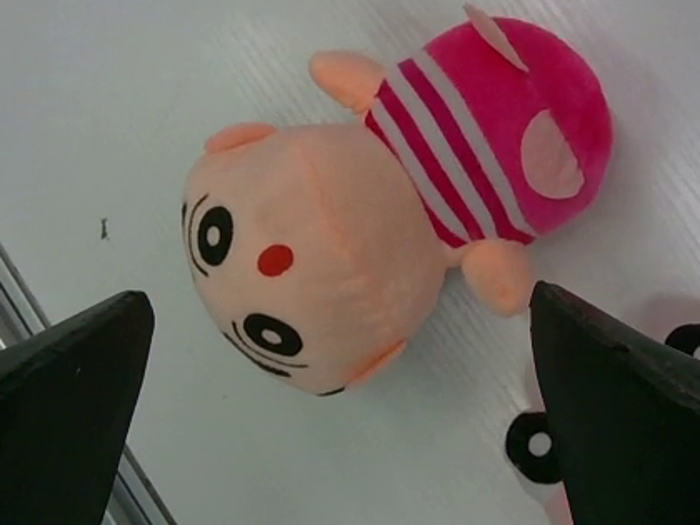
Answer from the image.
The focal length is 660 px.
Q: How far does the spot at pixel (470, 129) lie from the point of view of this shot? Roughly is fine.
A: roughly 22 cm
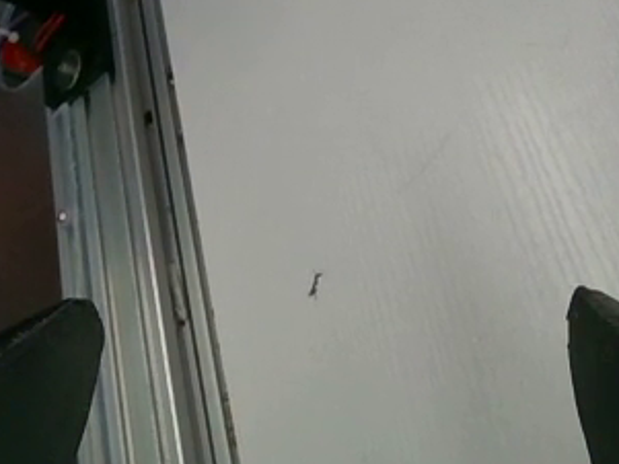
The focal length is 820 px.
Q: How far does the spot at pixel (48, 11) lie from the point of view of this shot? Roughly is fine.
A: roughly 59 cm
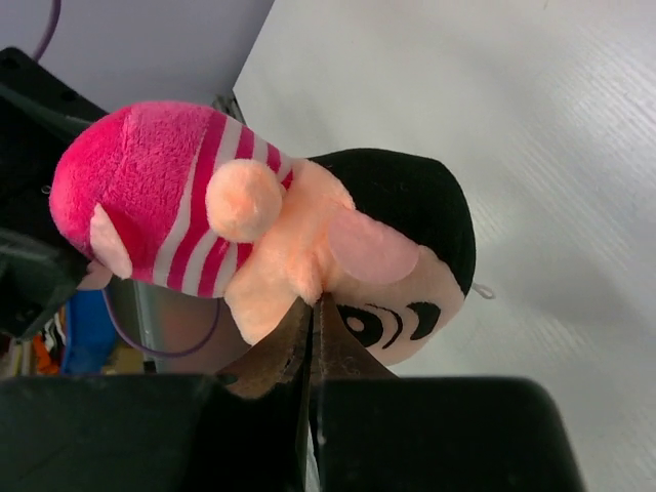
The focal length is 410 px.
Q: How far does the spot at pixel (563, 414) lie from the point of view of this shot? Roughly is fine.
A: roughly 26 cm
